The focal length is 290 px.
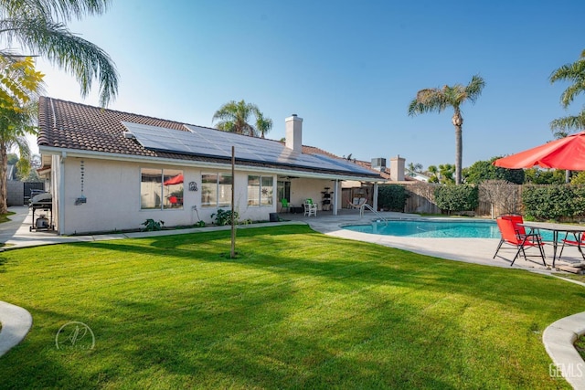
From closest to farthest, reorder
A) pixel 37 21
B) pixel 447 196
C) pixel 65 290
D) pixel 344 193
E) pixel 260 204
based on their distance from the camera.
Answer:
pixel 65 290, pixel 37 21, pixel 260 204, pixel 447 196, pixel 344 193

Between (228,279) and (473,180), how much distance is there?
3481 cm

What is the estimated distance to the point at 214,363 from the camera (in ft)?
9.53

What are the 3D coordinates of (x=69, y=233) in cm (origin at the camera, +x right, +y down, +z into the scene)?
(-786, 136, 1027)

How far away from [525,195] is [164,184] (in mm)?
22759

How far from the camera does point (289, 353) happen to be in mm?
3121

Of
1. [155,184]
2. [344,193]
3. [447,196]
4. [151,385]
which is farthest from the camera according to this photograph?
[344,193]

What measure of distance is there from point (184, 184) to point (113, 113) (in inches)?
281

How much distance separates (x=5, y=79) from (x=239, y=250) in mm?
5792

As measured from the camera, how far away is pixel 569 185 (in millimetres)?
18047

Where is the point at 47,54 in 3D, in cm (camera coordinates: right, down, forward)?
(-647, -371, 766)

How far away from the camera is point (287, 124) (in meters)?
21.5

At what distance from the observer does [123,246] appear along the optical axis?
855 centimetres

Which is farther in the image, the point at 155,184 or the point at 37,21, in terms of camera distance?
the point at 155,184

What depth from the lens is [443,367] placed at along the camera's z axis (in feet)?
9.67

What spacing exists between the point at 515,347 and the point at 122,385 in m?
4.18

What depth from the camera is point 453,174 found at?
37719mm

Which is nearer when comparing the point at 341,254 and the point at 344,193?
the point at 341,254

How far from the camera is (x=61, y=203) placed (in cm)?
996

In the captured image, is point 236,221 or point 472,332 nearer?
point 472,332

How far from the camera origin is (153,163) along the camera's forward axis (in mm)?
12039

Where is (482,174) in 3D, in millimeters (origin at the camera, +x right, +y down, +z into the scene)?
(20648, -2189, 31656)

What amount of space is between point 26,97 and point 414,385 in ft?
17.3
